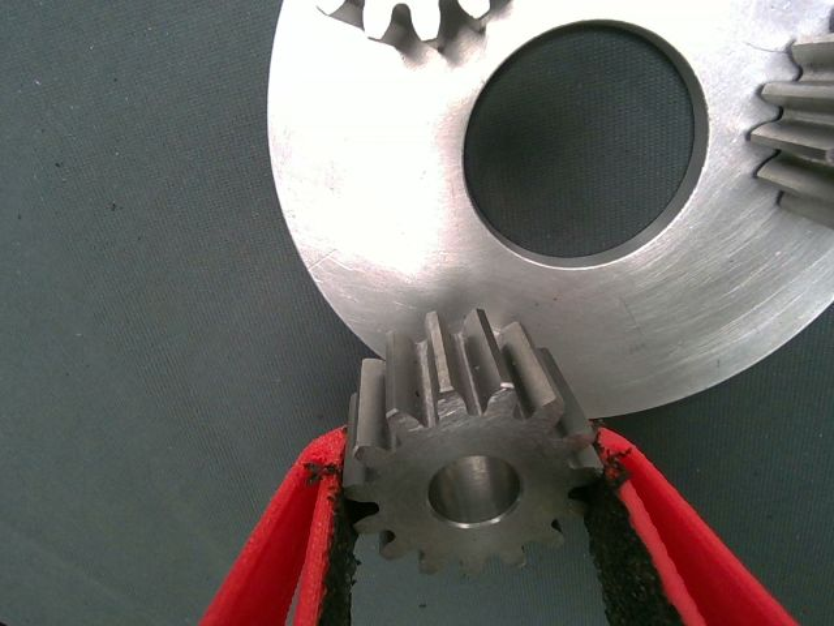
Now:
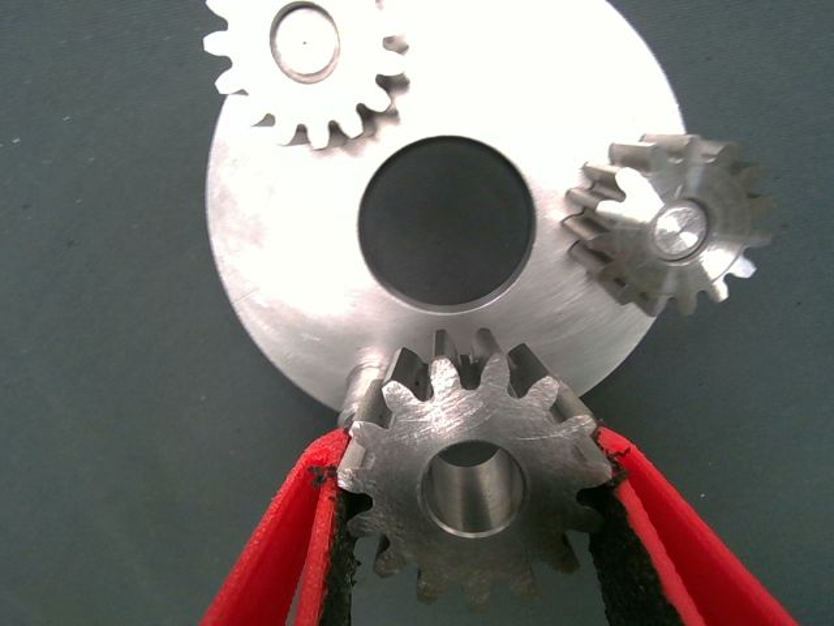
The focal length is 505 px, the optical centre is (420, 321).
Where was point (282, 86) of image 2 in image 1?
out of view
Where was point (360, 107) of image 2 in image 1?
out of view
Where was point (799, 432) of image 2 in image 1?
out of view
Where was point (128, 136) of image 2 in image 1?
[166, 64]
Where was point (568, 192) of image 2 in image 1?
[760, 88]
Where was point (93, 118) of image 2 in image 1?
[122, 43]
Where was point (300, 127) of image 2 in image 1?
[398, 10]
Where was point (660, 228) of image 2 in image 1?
out of view
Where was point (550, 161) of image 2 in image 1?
[737, 43]
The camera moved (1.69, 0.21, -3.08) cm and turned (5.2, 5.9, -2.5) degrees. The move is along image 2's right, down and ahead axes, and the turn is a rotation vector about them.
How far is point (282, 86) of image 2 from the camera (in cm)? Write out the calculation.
Same point in image 1: out of view, so can't triangulate
Estimated depth ≈ 10.6 cm
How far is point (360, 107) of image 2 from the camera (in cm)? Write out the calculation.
Same point in image 1: out of view, so can't triangulate
Estimated depth ≈ 11.1 cm
